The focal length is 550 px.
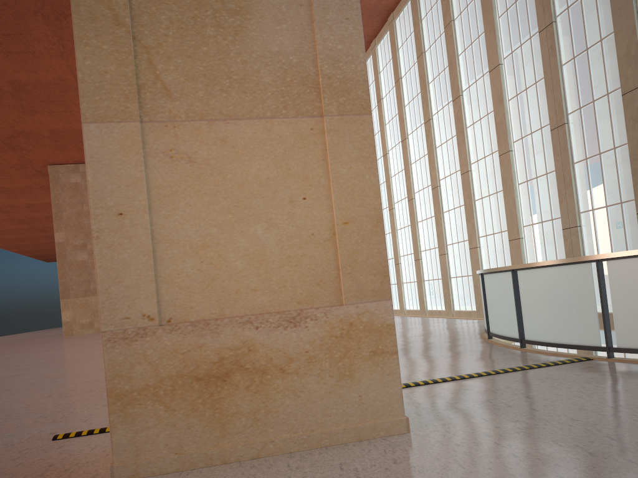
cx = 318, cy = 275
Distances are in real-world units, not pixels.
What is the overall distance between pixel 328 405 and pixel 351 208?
2124 mm

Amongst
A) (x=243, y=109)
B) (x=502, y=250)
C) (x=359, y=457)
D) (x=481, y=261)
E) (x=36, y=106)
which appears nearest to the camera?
(x=359, y=457)

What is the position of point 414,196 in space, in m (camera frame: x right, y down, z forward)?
(5.46, -4.50, 31.50)

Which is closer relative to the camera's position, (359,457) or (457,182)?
(359,457)

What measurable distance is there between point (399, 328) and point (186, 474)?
1591 cm

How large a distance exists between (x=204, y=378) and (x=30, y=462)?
263 cm

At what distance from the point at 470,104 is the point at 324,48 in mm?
20513

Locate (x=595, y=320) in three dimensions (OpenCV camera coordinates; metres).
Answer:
(4.73, 0.78, 9.41)

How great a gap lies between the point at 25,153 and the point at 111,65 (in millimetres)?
52734

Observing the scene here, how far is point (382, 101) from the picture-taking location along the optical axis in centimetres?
3486

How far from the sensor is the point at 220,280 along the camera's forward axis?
5.68 m

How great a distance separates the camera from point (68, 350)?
28.8 metres

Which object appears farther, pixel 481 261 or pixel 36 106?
pixel 36 106

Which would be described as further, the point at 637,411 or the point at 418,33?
the point at 418,33

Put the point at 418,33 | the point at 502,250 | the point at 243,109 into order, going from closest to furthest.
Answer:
the point at 243,109, the point at 502,250, the point at 418,33

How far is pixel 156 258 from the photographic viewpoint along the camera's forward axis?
18.2 ft

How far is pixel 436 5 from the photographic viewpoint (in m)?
26.9

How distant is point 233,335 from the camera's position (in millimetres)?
5650

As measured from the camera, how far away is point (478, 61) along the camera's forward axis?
77.7ft

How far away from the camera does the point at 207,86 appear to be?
18.9ft

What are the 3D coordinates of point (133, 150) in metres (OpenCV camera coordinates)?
(-1.86, -1.25, 5.53)

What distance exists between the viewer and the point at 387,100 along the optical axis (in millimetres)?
34259

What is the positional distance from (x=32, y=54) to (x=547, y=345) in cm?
3361
